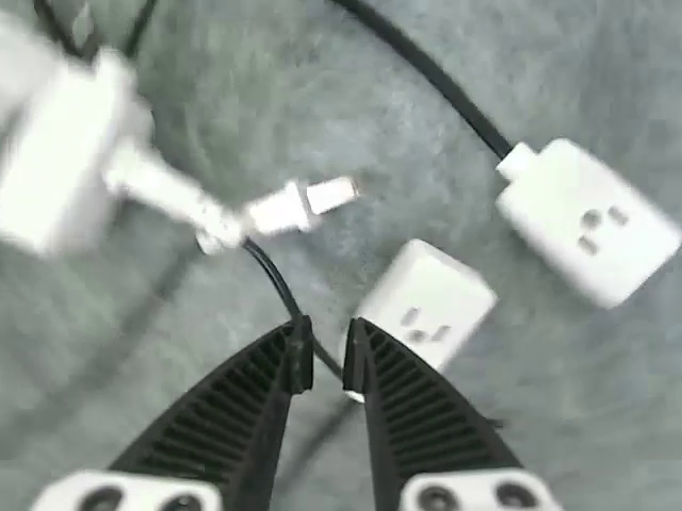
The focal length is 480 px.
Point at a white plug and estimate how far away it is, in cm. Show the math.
Location: (577, 212)
Endpoints: (516, 147), (647, 278)
Apparent span = sqrt((647 - 516)^2 + (278 - 147)^2) = 185 px
Physical span: about 6.1 cm
Distance = focal length * physical span / apparent span = 480 * 6.1 / 185 = 15.8 cm
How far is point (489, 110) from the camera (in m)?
0.17
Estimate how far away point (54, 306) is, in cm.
16.4
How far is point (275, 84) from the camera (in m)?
0.16
